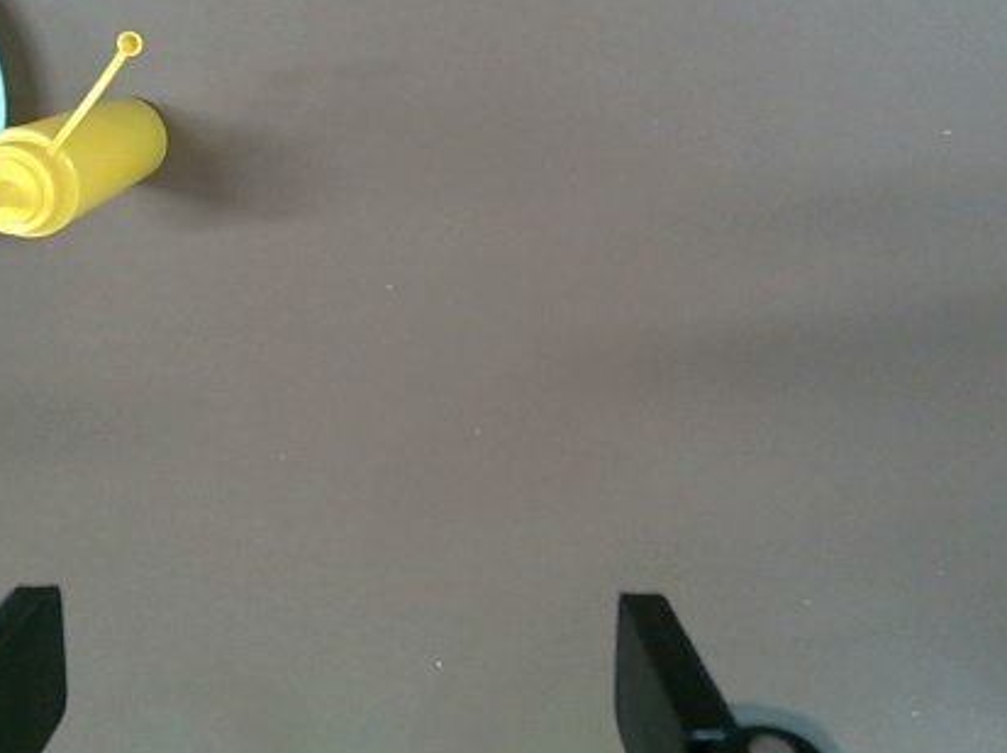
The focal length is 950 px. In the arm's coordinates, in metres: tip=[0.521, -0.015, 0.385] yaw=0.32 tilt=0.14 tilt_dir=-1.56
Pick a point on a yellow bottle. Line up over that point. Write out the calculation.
Yellow bottle: at (49, 169)
Spot straight below the gripper: (412, 209)
Error right in the picture ~ -0.146 m
Error up in the picture ~ 0.046 m
Picture right, in the arm's axes = (cos(yaw), sin(yaw)) = (cos(0.32), sin(0.32)) = (0.949, 0.315)
Picture up, in the arm's axes = (-sin(yaw), cos(yaw)) = (-0.315, 0.949)
Move = error right * picture right + error up * picture up = -0.146 * (0.949, 0.315) + 0.046 * (-0.315, 0.949) = (-0.153, -0.002) m
New position = tip + move = (0.521, -0.015) + (-0.153, -0.002) = (0.368, -0.017) m
Distance to move = sqrt((-0.153)**2 + (-0.002)**2) = 0.153 m
Lined up already (within 0.02 m)? 0.153 >= 0.02, so no
